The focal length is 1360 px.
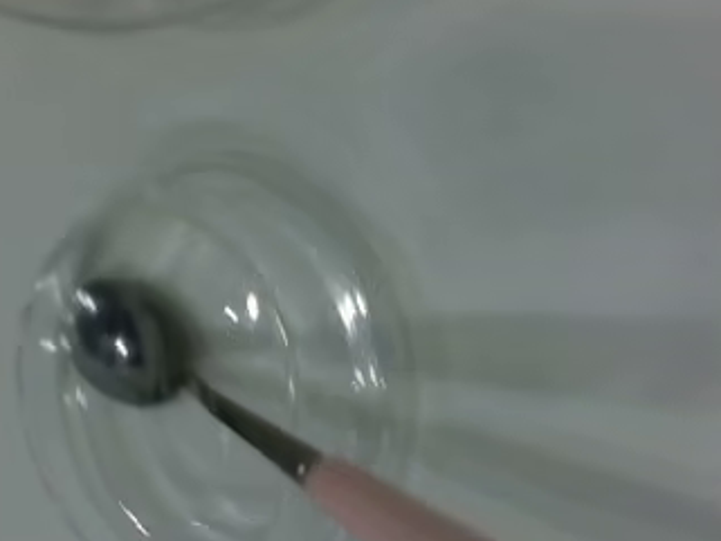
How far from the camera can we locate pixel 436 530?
0.670 feet

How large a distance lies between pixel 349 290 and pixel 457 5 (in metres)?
0.056

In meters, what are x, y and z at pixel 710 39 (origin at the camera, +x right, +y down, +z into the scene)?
(0.054, -0.036, 0.222)

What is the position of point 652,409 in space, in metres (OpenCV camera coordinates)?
(0.048, 0.023, 0.229)

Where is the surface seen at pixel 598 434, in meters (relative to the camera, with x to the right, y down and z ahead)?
(0.040, 0.028, 0.235)

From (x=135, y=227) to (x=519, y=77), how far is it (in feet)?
0.317

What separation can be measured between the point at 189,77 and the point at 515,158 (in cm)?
7.8

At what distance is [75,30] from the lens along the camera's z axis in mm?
304

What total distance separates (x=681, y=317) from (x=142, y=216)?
4.81 inches

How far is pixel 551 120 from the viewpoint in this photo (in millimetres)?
238

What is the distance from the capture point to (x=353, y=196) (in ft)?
0.861

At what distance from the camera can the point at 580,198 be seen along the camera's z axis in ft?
0.773

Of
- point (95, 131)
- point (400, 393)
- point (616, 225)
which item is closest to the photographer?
point (616, 225)

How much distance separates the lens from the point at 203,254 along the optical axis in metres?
0.285

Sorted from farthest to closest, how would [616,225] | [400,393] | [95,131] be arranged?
[95,131] > [400,393] > [616,225]

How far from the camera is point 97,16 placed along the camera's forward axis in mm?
299

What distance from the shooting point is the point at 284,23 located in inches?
10.64

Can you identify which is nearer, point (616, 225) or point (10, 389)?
point (616, 225)

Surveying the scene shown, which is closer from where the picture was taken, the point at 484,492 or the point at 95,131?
the point at 484,492

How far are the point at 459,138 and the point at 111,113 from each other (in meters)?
0.088

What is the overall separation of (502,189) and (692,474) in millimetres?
59

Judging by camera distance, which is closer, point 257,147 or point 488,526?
point 488,526

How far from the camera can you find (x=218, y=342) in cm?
28.3
